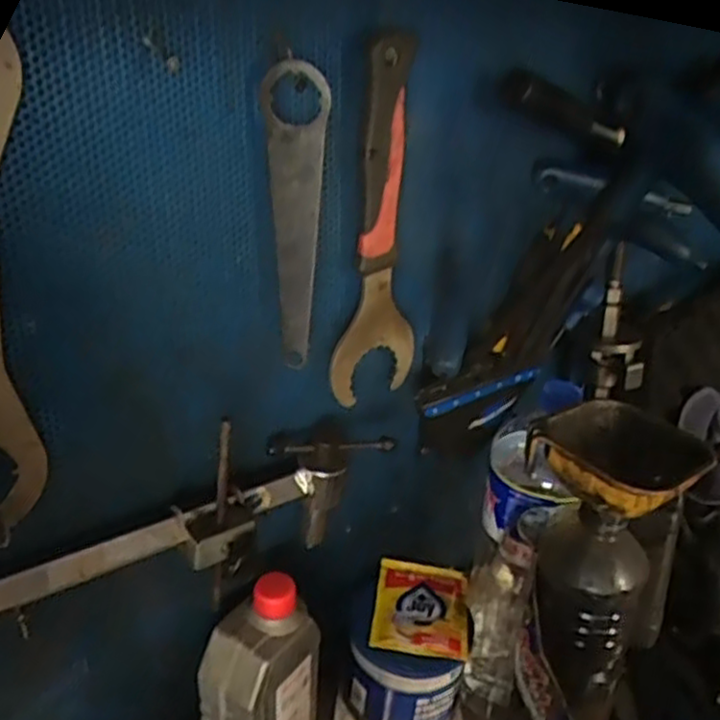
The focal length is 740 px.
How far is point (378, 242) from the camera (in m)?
0.494
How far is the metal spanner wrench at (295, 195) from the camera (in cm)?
44.9
